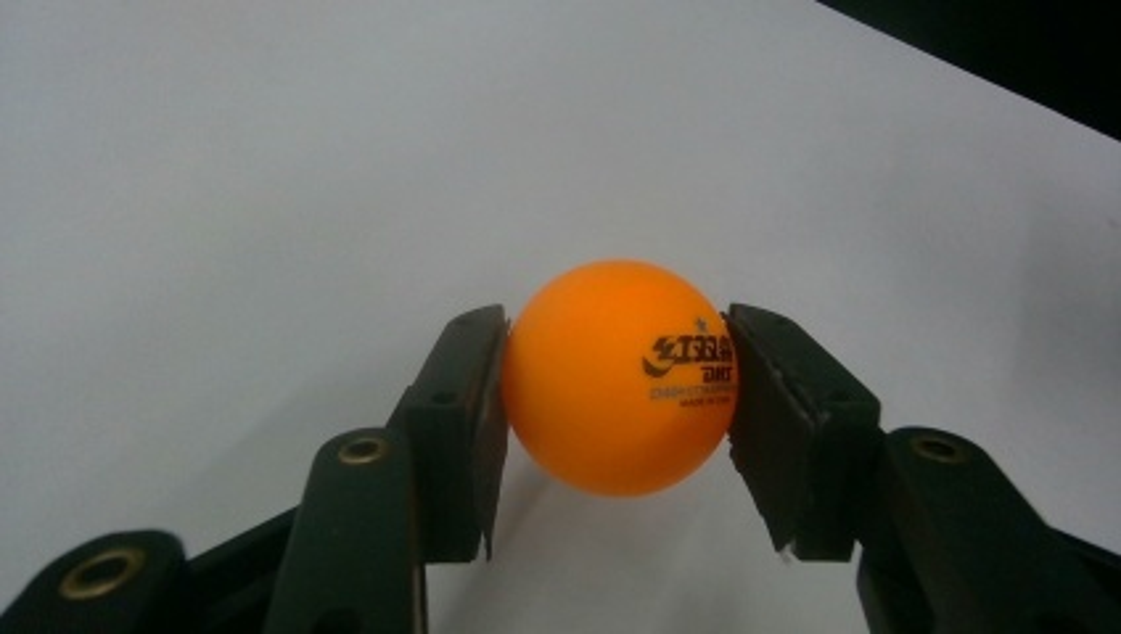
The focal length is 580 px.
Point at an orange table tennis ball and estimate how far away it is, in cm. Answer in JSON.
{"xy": [619, 376], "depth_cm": 7.1}
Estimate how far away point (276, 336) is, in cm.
14.5
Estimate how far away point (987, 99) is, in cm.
30.3
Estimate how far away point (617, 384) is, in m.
0.071
